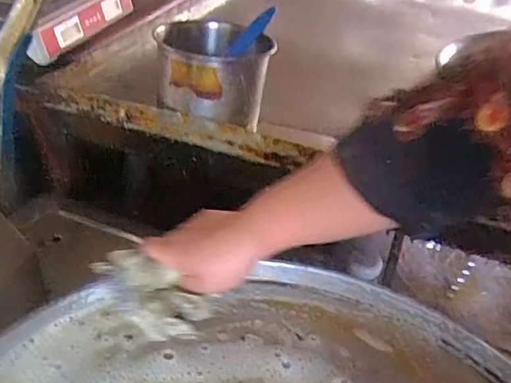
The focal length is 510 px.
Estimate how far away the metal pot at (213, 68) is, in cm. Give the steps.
Edges: (157, 48), (277, 48)
True span ~ 15.8 cm
Span in pixels = 277 - 157 = 120 px
Distance = focal length * true span / span in pixels = 510 * 15.8 / 120 = 67.2 cm
